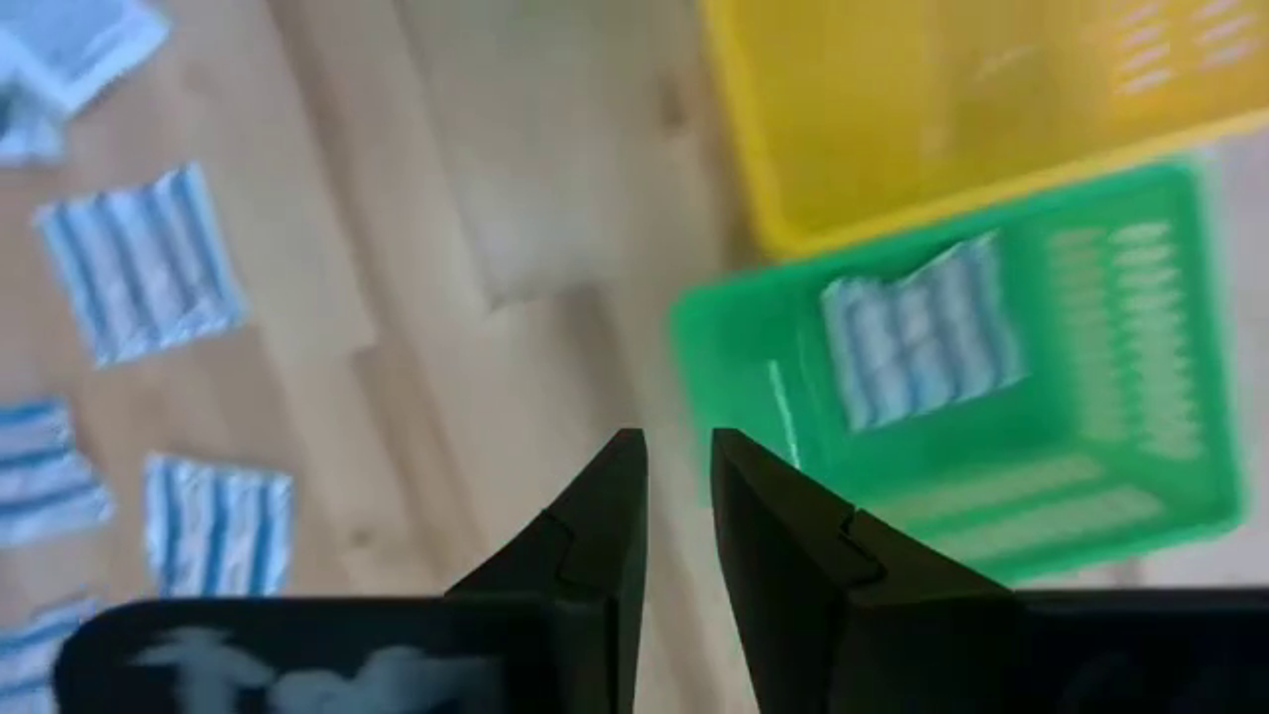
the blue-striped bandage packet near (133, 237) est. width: 6.1 centimetres.
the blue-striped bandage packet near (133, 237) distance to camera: 23.9 centimetres.
